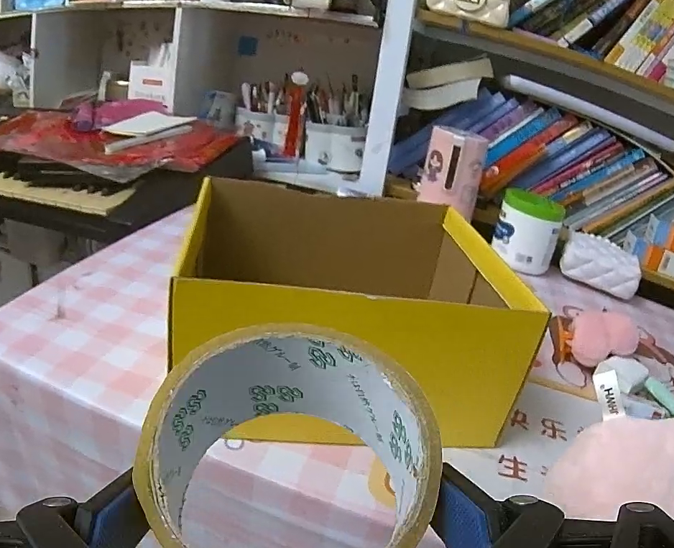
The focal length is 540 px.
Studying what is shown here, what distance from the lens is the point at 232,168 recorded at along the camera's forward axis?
0.859 meters

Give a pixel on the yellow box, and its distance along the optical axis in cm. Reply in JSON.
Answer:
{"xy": [447, 375], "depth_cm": 33.8}

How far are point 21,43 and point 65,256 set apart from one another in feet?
1.976

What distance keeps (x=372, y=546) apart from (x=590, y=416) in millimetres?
253

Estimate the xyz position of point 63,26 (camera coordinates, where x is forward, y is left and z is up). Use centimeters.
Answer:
(103.7, 61.2, 59.9)

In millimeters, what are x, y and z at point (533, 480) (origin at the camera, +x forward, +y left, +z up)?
(353, -146, -145)

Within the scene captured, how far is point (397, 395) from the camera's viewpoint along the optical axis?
142 mm

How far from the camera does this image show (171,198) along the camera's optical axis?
0.707 metres

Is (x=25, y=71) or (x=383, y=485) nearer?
(x=383, y=485)

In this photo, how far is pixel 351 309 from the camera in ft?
1.006

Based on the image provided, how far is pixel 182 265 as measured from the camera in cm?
30.5

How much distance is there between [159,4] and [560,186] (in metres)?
0.783

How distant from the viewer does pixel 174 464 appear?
0.134 metres

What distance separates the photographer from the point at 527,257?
0.713m

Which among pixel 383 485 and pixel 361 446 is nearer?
pixel 383 485

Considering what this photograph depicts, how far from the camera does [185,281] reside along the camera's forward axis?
28.6cm

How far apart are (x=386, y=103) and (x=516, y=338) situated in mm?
546

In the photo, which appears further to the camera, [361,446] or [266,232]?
[266,232]
